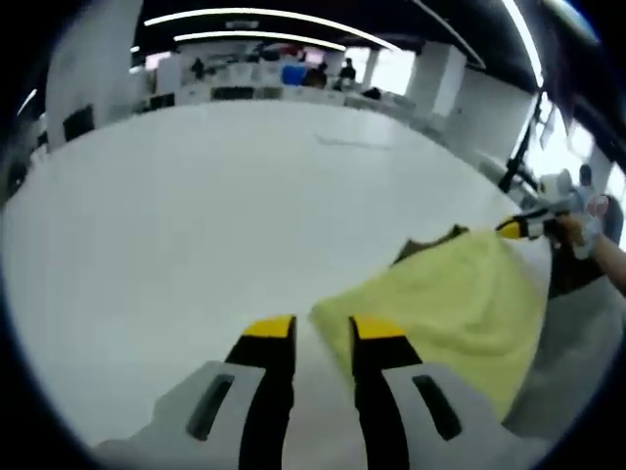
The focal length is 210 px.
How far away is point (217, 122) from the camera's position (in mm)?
459

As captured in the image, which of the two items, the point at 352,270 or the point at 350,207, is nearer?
the point at 352,270

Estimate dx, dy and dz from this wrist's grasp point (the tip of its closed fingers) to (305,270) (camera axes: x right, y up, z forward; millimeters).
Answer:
(-11, 14, 54)

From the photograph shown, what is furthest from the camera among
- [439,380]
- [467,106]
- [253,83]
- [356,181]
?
[467,106]

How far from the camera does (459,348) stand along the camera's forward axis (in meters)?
0.134

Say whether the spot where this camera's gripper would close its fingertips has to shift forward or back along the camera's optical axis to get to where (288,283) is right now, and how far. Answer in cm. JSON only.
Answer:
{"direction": "forward", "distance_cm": 4.1}

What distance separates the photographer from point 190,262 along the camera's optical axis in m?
0.156

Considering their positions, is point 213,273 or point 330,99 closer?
point 213,273

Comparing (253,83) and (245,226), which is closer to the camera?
(245,226)

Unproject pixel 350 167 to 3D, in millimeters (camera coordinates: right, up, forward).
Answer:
(53, 110, 362)

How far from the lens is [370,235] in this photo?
231mm

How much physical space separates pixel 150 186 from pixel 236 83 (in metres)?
2.128

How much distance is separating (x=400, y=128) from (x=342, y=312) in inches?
38.13

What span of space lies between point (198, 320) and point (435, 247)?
0.262 m

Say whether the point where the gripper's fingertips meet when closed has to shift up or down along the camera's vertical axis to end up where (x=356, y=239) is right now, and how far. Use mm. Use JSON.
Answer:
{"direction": "up", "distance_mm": 39}

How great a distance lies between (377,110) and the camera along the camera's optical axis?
2.288 metres

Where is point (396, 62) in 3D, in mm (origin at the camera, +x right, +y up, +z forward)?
(1873, 4130, 3657)

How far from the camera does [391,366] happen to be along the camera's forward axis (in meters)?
0.064

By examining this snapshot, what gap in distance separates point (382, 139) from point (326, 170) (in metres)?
0.371

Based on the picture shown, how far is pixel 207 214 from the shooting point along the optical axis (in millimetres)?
204

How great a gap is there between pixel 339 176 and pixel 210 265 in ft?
0.781

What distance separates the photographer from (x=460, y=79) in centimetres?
277.0

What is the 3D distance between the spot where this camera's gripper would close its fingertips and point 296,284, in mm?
46

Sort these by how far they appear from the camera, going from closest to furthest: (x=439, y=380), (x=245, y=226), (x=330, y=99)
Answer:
(x=439, y=380)
(x=245, y=226)
(x=330, y=99)

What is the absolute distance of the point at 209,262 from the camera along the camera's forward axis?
6.36 inches

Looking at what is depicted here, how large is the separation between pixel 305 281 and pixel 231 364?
111 mm

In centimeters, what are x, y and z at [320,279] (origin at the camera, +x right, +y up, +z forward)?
(-0.1, -4.3, 17.4)
